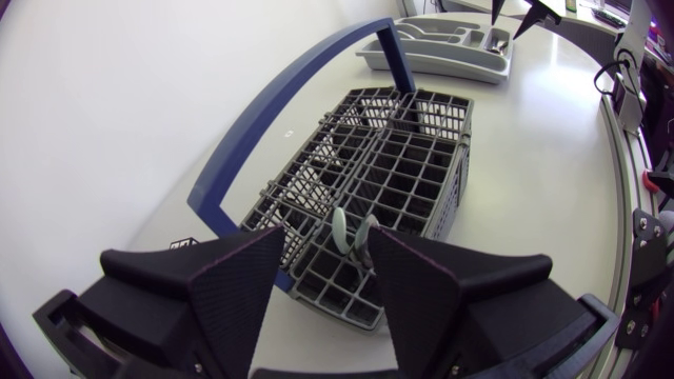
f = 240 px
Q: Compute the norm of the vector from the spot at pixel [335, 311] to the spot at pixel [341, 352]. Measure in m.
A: 0.125
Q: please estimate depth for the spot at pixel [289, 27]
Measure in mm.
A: 716
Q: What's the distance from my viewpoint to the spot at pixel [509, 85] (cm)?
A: 34.0
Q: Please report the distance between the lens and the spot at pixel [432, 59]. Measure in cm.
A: 40.6
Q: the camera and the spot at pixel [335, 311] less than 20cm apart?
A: yes
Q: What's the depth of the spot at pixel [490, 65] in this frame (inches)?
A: 15.1
